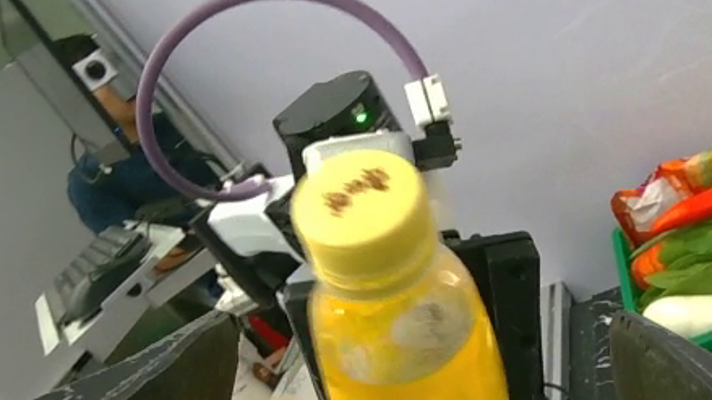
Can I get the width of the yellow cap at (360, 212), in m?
About 0.028 metres.
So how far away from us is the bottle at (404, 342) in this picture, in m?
About 0.157 metres.
